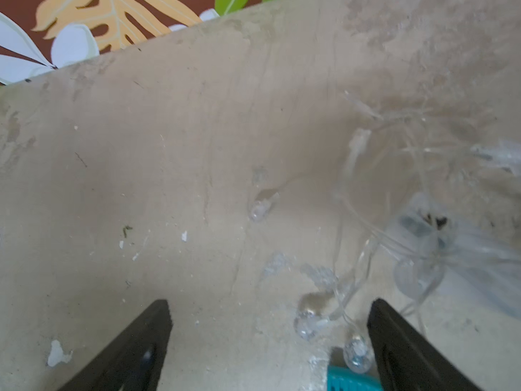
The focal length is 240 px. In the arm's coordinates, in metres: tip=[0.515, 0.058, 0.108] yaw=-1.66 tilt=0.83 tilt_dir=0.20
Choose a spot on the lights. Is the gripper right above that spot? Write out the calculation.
Lights: at (446, 245)
Spot straight below the gripper: (305, 291)
Error right in the image ≈ 0.095 m
Error up in the image ≈ 0.030 m
Image right, in the arm's axes = (cos(yaw), sin(yaw)) = (cos(-1.66), sin(-1.66)) = (-0.089, -0.996)
Image up, in the arm's axes = (-sin(yaw), cos(yaw)) = (0.996, -0.089)
Move = error right × image right + error up × image up = 0.095 × (-0.089, -0.996) + 0.030 × (0.996, -0.089) = (0.021, -0.097) m
Target = tip + move = (0.515, 0.058) + (0.021, -0.097) = (0.536, -0.039) m
Distance to move = √(0.021² + (-0.097)²) = 0.099 m
Lined up (within 0.02 m)? 0.099 ≥ 0.02, so no
